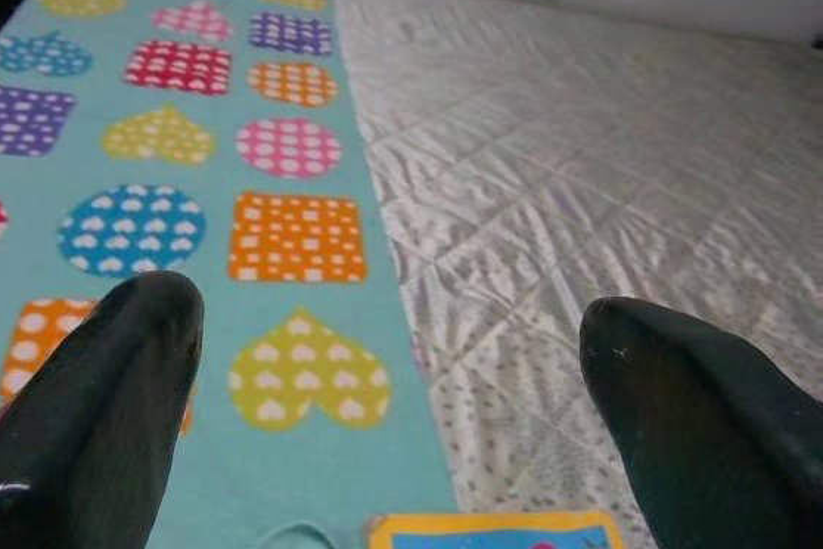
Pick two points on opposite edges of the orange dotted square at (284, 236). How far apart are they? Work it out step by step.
Physical size ≈ 13.2 cm
Opposite edges: (232, 236), (362, 238)
Apparent size = √((362 − 232)² + (238 − 236)²) = 130 px
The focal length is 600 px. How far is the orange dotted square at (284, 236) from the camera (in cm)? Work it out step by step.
Depth = focal length × physical size / apparent size = 600 × 13.2 / 130 = 60.9 cm
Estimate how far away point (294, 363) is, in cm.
48.6
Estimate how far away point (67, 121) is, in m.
0.678
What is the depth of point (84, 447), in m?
0.060
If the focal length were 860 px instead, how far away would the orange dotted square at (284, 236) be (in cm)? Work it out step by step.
Depth = focal length × physical size / apparent size = 860 × 13.2 / 130 = 87.3 cm
